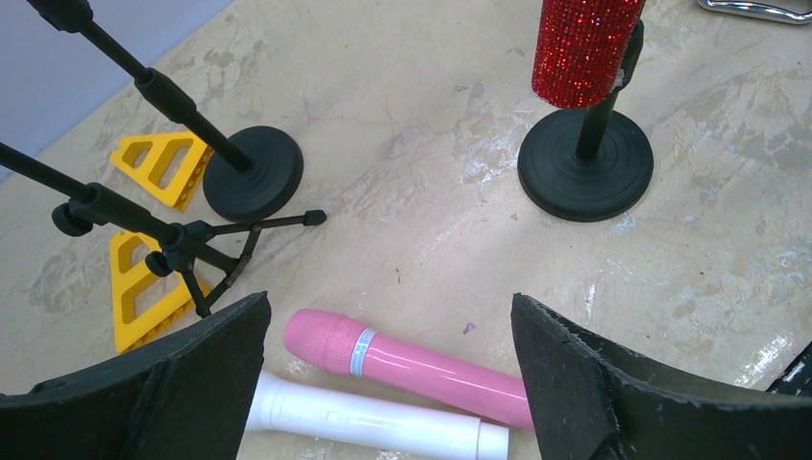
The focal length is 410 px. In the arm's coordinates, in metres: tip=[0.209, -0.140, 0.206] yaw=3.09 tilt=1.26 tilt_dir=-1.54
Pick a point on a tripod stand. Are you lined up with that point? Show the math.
Tripod stand: at (97, 206)
Going straight down, the gripper lands at: (456, 357)
Offset right in the image ≈ -0.196 m
Offset up in the image ≈ 0.076 m
Image right, in the arm's axes = (cos(yaw), sin(yaw)) = (cos(3.09), sin(3.09)) = (-0.999, 0.052)
Image up, in the arm's axes = (-sin(yaw), cos(yaw)) = (-0.052, -0.999)
Move = offset right × image right + offset up × image up = -0.196 × (-0.999, 0.052) + 0.076 × (-0.052, -0.999) = (0.192, -0.086) m
Target = tip + move = (0.209, -0.140) + (0.192, -0.086) = (0.401, -0.226) m
Distance to move = √(0.192² + (-0.086)²) = 0.210 m
Lined up (within 0.02 m)? 0.210 ≥ 0.02, so no
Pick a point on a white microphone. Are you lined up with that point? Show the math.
White microphone: at (294, 407)
Going straight down, the gripper lands at: (456, 357)
Offset right in the image ≈ -0.118 m
Offset up in the image ≈ -0.034 m
Image right, in the arm's axes = (cos(yaw), sin(yaw)) = (cos(3.09), sin(3.09)) = (-0.999, 0.052)
Image up, in the arm's axes = (-sin(yaw), cos(yaw)) = (-0.052, -0.999)
Move = offset right × image right + offset up × image up = -0.118 × (-0.999, 0.052) + (-0.034) × (-0.052, -0.999) = (0.120, 0.028) m
Target = tip + move = (0.209, -0.140) + (0.120, 0.028) = (0.329, -0.112) m
Distance to move = √(0.120² + 0.028²) = 0.123 m
Lined up (within 0.02 m)? 0.123 ≥ 0.02, so no
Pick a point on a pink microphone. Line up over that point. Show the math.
Pink microphone: at (328, 339)
Going straight down, the gripper lands at: (456, 357)
Offset right in the image ≈ -0.094 m
Offset up in the image ≈ 0.013 m
Image right, in the arm's axes = (cos(yaw), sin(yaw)) = (cos(3.09), sin(3.09)) = (-0.999, 0.052)
Image up, in the arm's axes = (-sin(yaw), cos(yaw)) = (-0.052, -0.999)
Move = offset right × image right + offset up × image up = -0.094 × (-0.999, 0.052) + 0.013 × (-0.052, -0.999) = (0.093, -0.018) m
Target = tip + move = (0.209, -0.140) + (0.093, -0.018) = (0.302, -0.158) m
Distance to move = √(0.093² + (-0.018)²) = 0.095 m
Lined up already (within 0.02 m)? 0.095 ≥ 0.02, so no
